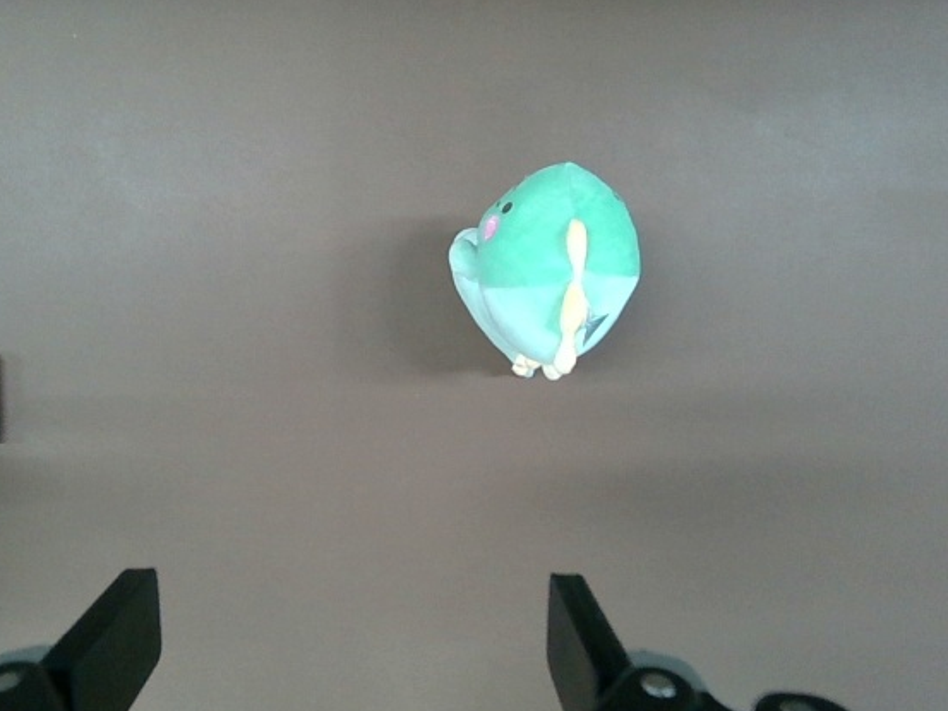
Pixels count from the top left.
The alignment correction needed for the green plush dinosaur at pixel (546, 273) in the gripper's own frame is 0.099 m to the right and 0.077 m up.
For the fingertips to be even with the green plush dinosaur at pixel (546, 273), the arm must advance 0.245 m.
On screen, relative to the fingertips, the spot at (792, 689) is lower.
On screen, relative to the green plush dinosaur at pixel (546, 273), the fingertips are lower.
